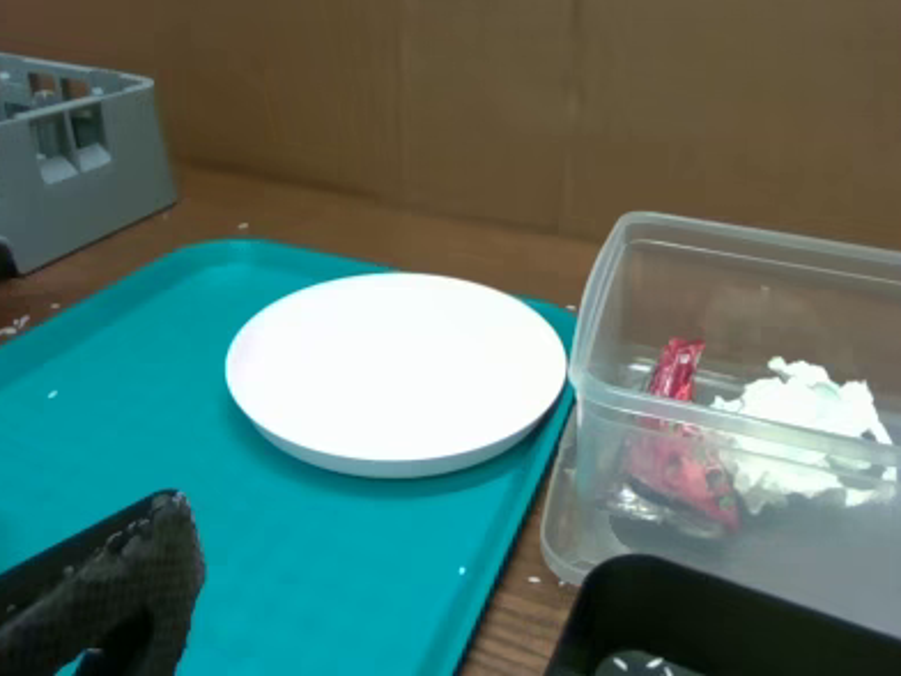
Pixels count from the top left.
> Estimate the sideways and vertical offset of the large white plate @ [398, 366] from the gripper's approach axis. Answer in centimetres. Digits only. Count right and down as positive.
-9.1, 16.6
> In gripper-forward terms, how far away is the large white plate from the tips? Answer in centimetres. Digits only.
29.6
